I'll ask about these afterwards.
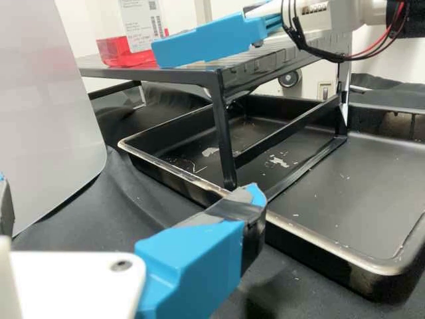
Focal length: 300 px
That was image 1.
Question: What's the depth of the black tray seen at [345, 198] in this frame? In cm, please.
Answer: Approx. 29.4cm

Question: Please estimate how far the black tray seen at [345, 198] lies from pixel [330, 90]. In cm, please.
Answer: Approx. 28.3cm

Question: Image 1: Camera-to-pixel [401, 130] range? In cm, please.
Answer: Approx. 36.8cm

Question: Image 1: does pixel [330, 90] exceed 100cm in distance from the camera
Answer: No

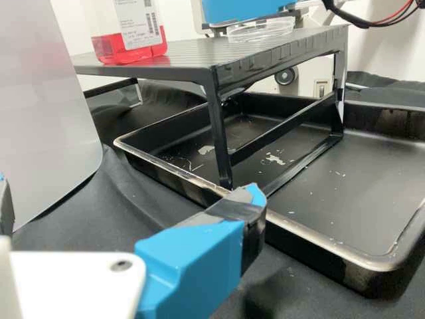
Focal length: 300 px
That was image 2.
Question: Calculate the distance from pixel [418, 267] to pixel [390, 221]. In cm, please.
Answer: Approx. 5.1cm

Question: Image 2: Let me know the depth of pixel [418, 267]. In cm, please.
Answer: Approx. 20.9cm

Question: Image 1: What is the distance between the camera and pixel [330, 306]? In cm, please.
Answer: Approx. 19.5cm

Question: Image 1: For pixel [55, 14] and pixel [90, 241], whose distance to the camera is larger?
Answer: Pixel [55, 14]

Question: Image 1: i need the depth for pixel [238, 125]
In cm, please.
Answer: Approx. 51.3cm

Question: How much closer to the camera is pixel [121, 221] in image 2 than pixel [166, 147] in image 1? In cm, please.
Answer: 15.4cm

